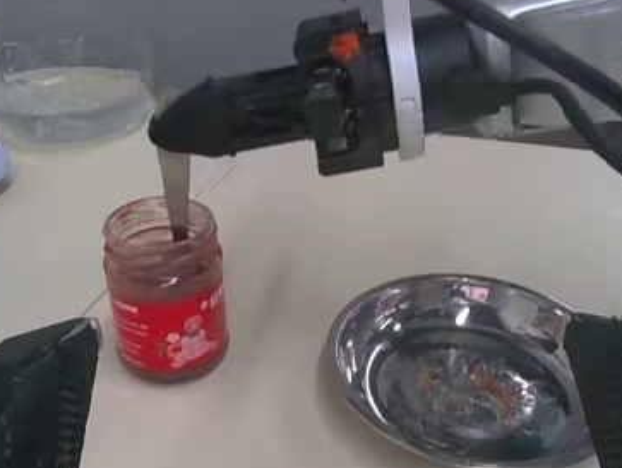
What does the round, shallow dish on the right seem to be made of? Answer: It seems to be made of shiny metal, such as stainless steel.
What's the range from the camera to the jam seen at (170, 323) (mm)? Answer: Around 305 millimeters
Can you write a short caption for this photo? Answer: A robotic tool dips a utensil into a jar on a table.
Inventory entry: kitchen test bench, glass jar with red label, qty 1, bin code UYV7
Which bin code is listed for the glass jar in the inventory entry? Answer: UYV7
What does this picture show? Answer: A black robotic tool holds a utensil in an open glass jar with a red label, next to a shiny metal dish with food residue on a pale tabletop.
